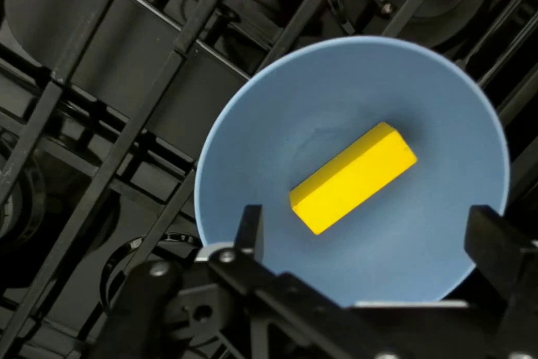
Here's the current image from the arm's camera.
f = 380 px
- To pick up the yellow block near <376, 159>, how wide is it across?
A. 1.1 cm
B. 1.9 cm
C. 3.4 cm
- C
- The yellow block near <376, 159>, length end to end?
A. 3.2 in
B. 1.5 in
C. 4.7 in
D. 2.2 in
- A
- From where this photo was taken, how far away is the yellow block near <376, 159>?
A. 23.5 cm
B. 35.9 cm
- A
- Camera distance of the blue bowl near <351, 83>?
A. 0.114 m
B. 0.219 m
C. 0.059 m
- B
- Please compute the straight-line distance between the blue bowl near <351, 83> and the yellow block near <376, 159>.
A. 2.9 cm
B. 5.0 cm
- B
